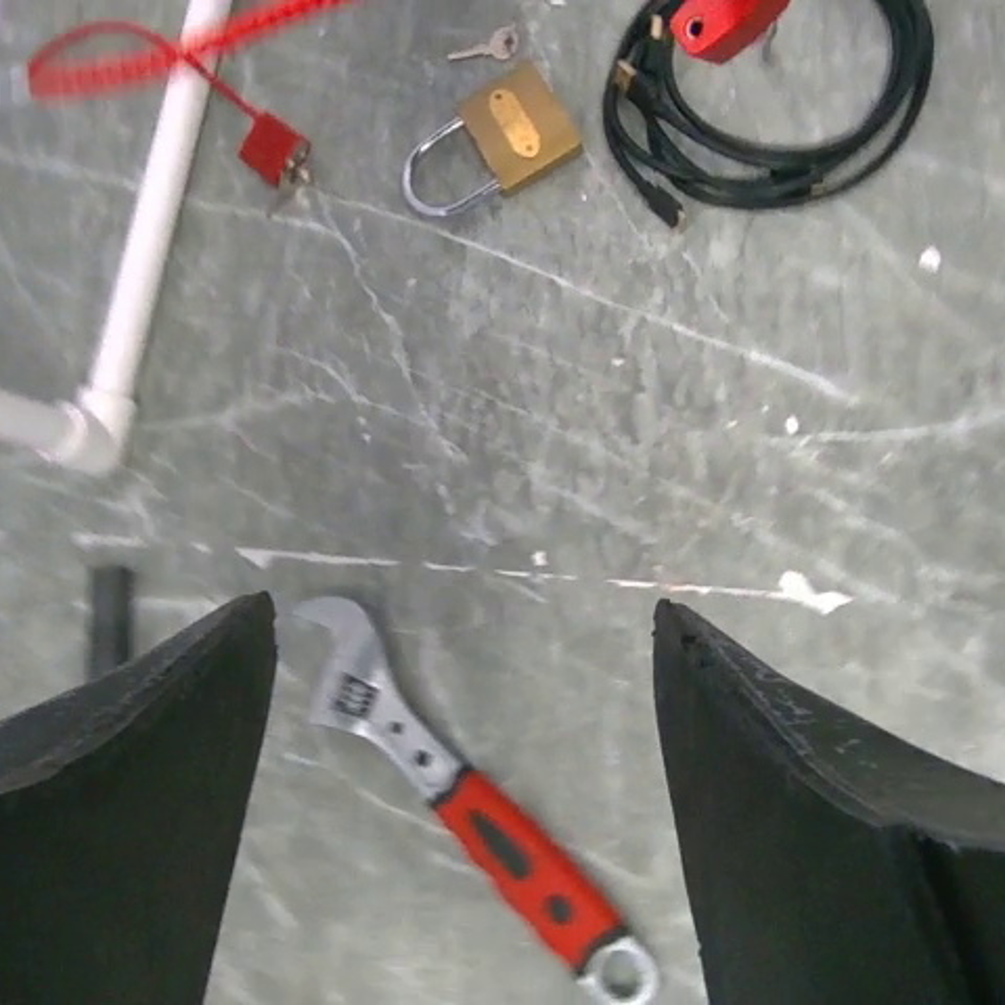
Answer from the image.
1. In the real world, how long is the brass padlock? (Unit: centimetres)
10.5 centimetres
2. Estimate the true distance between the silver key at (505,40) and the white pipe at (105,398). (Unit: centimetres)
31.6 centimetres
